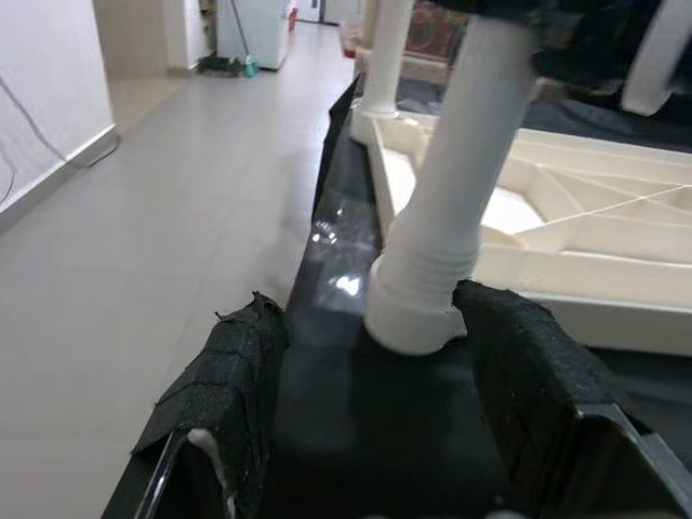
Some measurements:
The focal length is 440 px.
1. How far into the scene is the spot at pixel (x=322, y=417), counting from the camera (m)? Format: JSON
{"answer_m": 0.196}
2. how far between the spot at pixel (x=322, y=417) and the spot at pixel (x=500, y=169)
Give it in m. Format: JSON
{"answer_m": 0.136}
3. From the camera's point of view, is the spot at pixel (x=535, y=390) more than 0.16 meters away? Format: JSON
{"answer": false}
